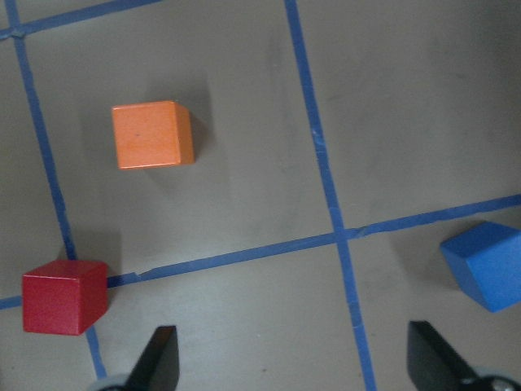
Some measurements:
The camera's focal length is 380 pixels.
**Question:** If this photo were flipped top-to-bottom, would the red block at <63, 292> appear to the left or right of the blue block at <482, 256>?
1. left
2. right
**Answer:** 1

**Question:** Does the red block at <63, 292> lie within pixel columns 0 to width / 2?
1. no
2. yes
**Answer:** 2

